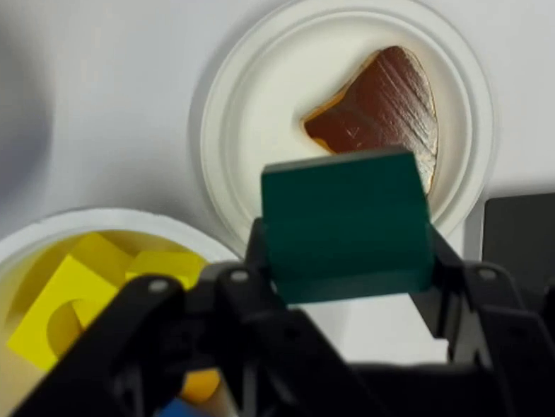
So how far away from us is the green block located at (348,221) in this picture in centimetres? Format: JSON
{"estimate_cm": 13.7}
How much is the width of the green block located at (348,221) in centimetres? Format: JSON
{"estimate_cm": 4.4}
